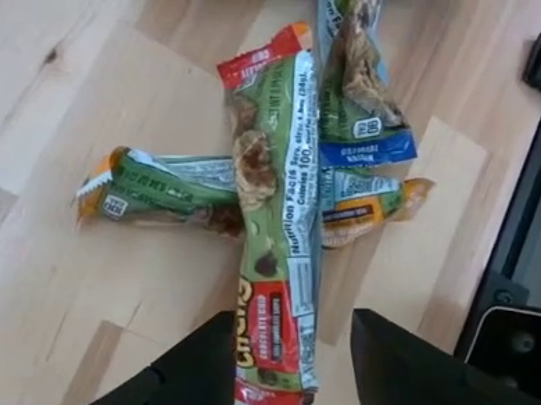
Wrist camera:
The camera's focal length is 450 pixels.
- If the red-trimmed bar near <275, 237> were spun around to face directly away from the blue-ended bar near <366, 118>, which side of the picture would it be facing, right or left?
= left
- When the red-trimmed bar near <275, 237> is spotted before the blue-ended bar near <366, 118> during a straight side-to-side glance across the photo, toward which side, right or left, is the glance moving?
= right
